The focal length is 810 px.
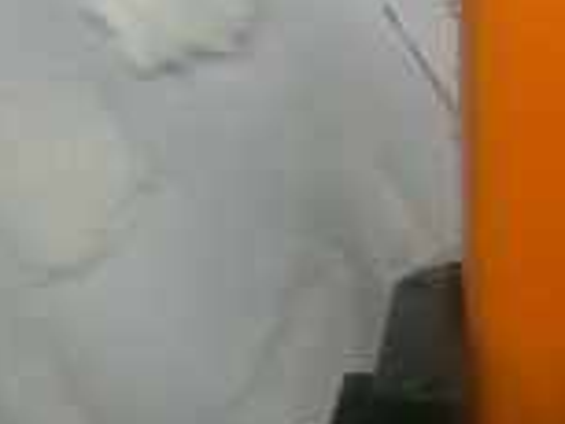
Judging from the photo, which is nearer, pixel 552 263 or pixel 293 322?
pixel 552 263

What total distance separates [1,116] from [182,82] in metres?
0.046

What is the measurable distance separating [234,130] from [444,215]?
0.060 metres

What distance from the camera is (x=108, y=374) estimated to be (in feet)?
0.668

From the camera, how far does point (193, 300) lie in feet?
0.681

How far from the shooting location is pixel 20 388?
20.5 centimetres

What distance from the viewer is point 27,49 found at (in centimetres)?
23.7

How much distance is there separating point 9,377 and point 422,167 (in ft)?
0.370

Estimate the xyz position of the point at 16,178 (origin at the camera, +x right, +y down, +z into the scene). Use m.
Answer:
(-0.064, -0.008, 0.224)

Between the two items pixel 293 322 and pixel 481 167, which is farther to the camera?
pixel 293 322

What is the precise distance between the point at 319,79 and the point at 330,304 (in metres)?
0.063

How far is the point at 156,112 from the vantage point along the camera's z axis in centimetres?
22.7

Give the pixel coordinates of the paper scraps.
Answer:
(46,178)

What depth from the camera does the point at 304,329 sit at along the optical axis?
0.201 m

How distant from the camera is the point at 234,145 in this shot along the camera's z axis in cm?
22.1

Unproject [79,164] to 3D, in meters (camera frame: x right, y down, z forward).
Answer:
(-0.050, -0.012, 0.223)

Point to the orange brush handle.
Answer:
(563, 178)

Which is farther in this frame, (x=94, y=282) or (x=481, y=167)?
(x=94, y=282)

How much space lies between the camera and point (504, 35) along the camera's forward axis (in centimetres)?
8.0
